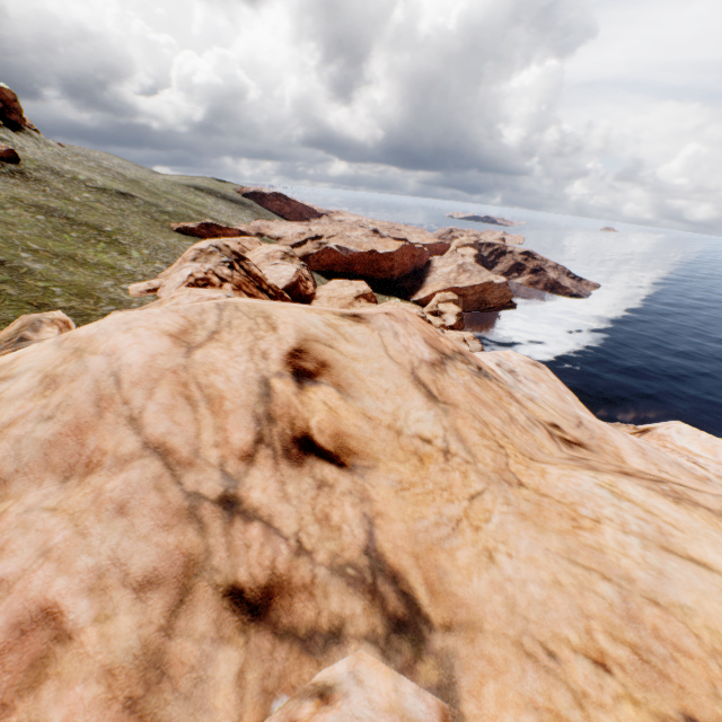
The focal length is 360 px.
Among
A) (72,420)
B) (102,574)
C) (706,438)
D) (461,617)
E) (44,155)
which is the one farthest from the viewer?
(44,155)

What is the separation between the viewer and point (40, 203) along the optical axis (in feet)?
162

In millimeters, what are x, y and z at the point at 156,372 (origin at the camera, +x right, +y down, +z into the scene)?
(-2614, 151, 4609)

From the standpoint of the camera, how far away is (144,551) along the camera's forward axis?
3092 millimetres

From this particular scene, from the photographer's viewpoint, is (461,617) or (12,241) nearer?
(461,617)

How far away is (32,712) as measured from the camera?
7.52 ft

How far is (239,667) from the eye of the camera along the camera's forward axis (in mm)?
2635

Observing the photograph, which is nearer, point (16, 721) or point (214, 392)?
point (16, 721)

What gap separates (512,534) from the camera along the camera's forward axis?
15.0 ft

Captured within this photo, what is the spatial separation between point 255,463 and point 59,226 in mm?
59280

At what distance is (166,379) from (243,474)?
1.68 m

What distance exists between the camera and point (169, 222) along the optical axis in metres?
65.9

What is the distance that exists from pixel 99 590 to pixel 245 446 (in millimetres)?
1795

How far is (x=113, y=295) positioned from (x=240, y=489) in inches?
1625

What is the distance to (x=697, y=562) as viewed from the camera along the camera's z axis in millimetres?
4824

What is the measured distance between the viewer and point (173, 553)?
10.2 ft

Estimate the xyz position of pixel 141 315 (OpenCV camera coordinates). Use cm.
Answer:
(-323, -67, 531)

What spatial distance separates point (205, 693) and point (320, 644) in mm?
831

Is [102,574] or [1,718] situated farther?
[102,574]

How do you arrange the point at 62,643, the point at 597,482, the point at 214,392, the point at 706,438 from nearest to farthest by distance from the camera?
1. the point at 62,643
2. the point at 214,392
3. the point at 597,482
4. the point at 706,438

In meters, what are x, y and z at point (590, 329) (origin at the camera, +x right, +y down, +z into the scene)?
(50.84, -6.87, 79.94)

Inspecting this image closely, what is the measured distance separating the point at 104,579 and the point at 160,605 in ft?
1.69

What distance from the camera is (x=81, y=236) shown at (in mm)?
46188
